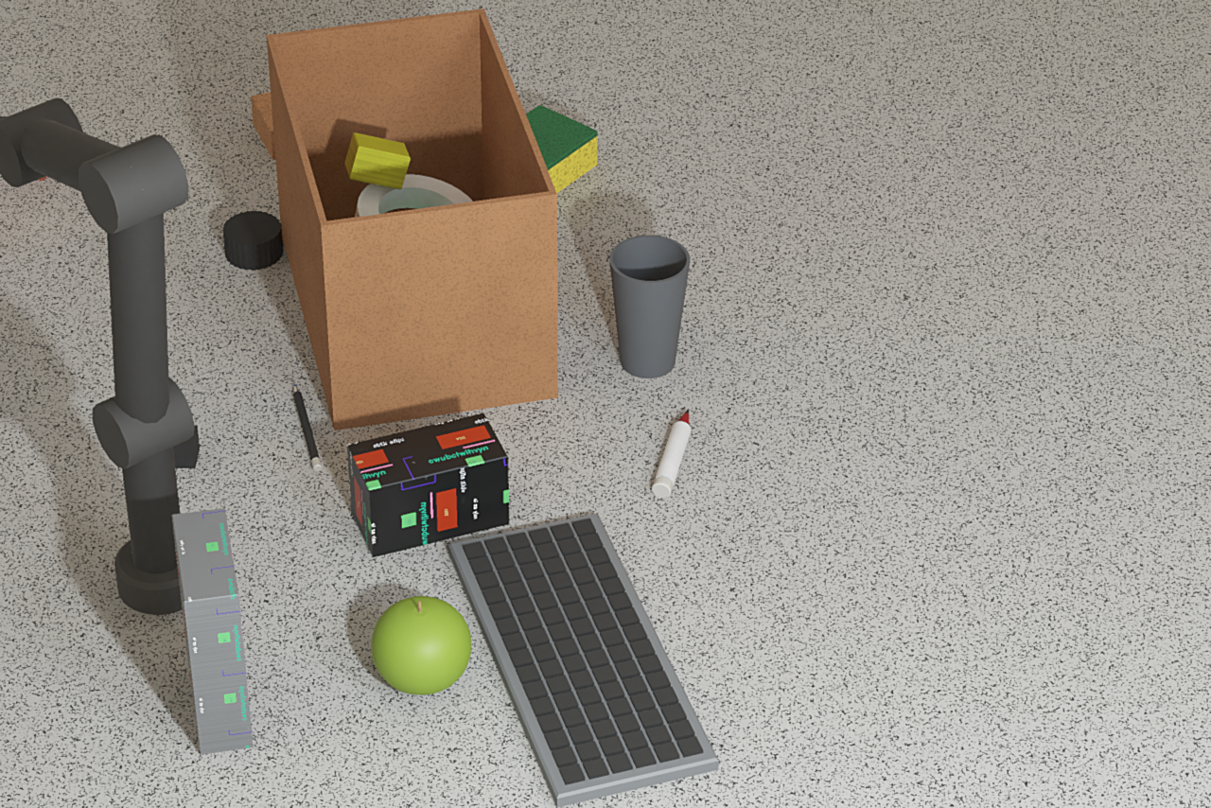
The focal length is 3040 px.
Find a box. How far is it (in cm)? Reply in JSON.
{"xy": [213, 630], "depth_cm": 226.7}
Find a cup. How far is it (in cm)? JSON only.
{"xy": [648, 302], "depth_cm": 264.4}
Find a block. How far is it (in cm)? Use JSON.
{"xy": [377, 161], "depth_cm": 271.1}
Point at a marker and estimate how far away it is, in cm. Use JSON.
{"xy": [672, 457], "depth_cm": 260.0}
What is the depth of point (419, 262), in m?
2.558
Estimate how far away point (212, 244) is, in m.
2.860
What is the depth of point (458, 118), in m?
2.835
